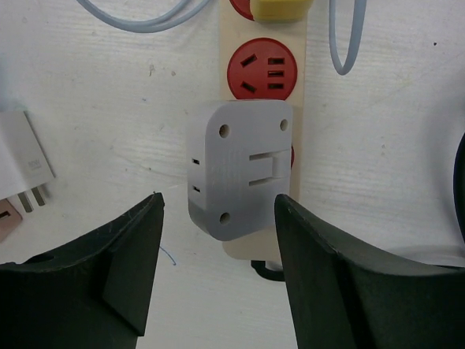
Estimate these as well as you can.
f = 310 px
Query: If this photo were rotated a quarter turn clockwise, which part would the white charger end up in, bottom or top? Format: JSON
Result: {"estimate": "top"}
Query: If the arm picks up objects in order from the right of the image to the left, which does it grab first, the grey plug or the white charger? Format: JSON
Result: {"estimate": "the grey plug"}
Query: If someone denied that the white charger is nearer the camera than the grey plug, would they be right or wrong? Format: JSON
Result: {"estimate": "right"}
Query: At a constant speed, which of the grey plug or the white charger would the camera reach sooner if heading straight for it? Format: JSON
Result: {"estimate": "the grey plug"}
